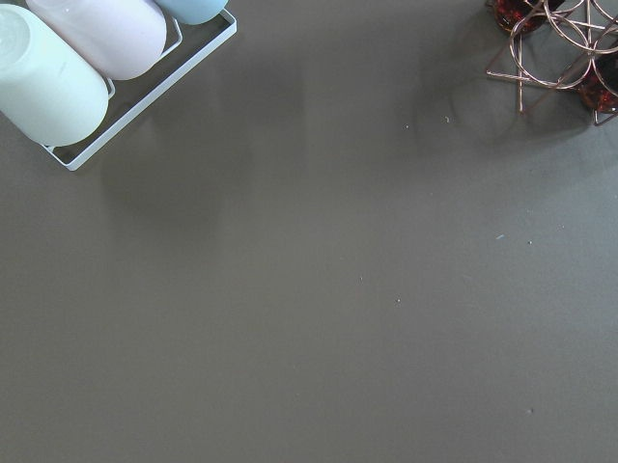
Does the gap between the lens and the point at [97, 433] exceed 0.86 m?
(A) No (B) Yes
A
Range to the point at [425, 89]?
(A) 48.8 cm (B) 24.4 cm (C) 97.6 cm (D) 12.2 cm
A
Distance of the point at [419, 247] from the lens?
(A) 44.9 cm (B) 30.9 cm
A
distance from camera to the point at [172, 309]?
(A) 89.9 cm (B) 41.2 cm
B
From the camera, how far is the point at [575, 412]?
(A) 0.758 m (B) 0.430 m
B
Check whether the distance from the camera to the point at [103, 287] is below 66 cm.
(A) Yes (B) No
A
